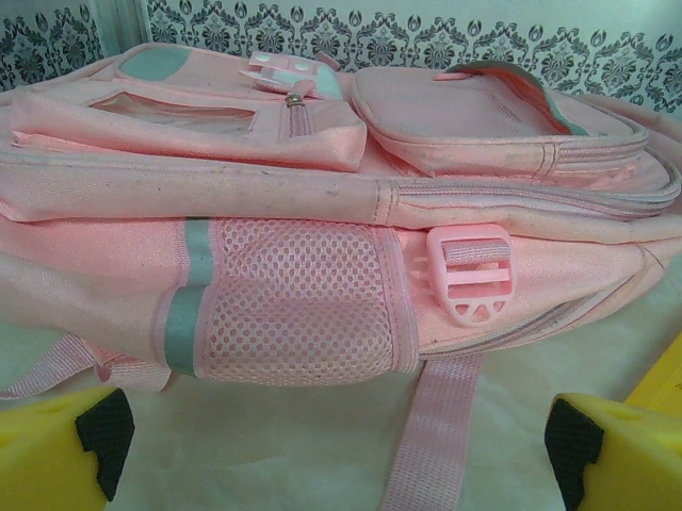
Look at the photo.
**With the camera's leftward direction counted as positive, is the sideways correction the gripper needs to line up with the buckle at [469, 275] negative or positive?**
negative

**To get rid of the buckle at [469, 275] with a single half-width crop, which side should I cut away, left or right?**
right

